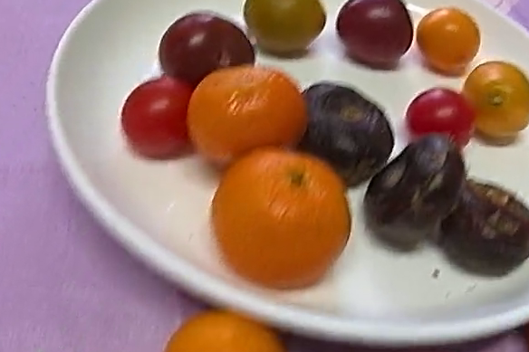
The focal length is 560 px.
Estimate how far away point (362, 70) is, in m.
0.279
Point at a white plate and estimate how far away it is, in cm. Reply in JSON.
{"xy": [379, 295], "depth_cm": 19.3}
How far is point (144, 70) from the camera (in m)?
0.252
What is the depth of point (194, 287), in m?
0.156
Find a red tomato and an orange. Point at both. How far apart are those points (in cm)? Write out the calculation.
Red tomato: at (152, 115), depth ~ 20.6 cm
Orange: at (278, 205), depth ~ 16.8 cm
Offset in the image plane ~ 5.9 cm
Depth offset = 20.6 - 16.8 = 3.8 cm
Straight-line distance = sqrt(offset in the image plane**2 + depth offset**2) = sqrt(5.9**2 + 3.8**2) = 7.0 cm
